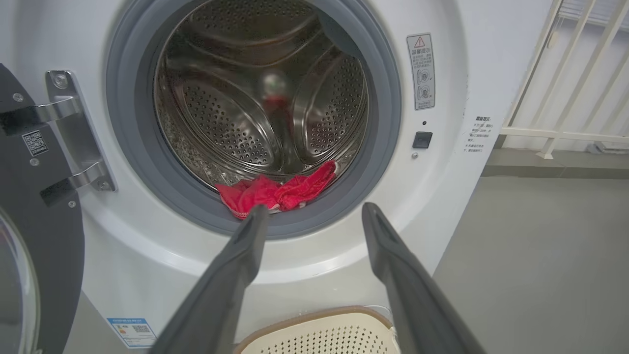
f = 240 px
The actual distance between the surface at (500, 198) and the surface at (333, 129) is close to 101.4 centimeters.
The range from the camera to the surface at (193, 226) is 34.8 centimeters.
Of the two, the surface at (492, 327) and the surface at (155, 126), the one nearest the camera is the surface at (155, 126).
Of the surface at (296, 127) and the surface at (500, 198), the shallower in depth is the surface at (296, 127).
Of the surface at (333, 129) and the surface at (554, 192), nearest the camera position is the surface at (333, 129).
